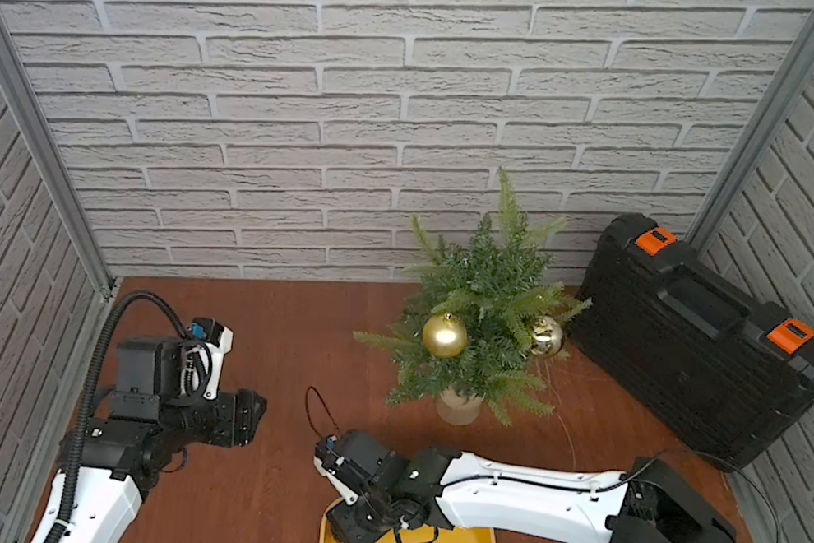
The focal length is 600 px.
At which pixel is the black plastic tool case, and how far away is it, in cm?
(723, 371), 86.3 cm
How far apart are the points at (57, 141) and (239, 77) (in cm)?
34.5
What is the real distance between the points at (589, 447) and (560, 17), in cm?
66.8
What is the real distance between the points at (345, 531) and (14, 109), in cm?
82.2
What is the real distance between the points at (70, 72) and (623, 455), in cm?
108.2
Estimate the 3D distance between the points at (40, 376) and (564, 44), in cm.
102.1
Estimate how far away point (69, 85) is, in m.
0.949
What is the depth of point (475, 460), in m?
0.609
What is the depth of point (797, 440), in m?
0.908
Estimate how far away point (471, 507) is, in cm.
59.1
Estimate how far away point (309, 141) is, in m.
1.031
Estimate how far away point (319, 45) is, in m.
0.899
